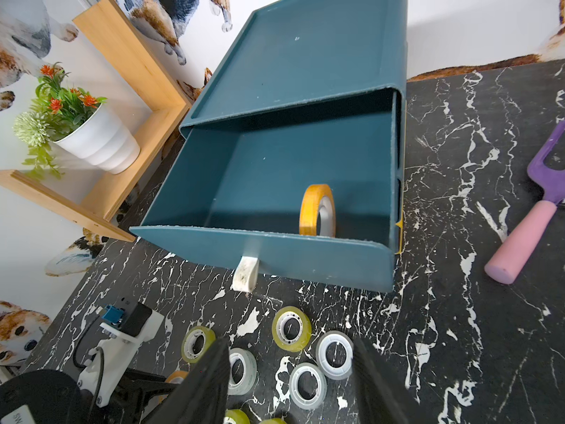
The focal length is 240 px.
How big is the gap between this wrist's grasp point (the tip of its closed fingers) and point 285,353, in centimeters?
23.6

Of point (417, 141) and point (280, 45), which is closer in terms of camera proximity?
point (280, 45)

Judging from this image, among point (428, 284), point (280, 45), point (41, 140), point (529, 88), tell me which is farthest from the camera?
point (41, 140)

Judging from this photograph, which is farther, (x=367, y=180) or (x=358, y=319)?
(x=358, y=319)

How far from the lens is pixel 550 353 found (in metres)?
0.21

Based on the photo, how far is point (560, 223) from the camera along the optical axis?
25.2cm

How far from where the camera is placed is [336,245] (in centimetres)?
11.0

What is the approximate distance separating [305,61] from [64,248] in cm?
70.5

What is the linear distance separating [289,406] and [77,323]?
46.9cm

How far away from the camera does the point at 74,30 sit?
0.58 m

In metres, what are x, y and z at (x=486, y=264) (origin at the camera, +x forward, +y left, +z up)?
(0.247, -0.222, -0.053)

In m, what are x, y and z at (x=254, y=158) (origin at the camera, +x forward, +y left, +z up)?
(0.267, 0.031, 0.055)

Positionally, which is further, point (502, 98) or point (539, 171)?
point (502, 98)

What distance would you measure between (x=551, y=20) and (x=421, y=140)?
0.813ft

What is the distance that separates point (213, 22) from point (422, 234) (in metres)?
0.61

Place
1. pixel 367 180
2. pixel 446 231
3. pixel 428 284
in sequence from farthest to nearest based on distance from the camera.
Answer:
pixel 446 231, pixel 428 284, pixel 367 180

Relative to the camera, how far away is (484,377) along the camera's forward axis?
217 millimetres

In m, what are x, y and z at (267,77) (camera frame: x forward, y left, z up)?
(0.212, 0.013, 0.110)

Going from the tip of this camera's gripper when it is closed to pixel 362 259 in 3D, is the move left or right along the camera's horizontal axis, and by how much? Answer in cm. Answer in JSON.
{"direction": "right", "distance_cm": 3.5}

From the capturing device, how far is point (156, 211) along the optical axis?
20.2 centimetres

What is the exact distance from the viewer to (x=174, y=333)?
0.38 metres

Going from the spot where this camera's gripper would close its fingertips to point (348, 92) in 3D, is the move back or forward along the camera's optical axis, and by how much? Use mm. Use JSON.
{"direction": "forward", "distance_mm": 58}

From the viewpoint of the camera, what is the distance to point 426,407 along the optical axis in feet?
0.73

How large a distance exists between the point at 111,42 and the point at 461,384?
0.85 m

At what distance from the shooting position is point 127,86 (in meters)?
0.68

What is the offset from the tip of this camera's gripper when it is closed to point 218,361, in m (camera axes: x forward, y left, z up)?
(-0.018, 0.025, 0.007)

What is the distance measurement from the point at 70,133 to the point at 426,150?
690mm
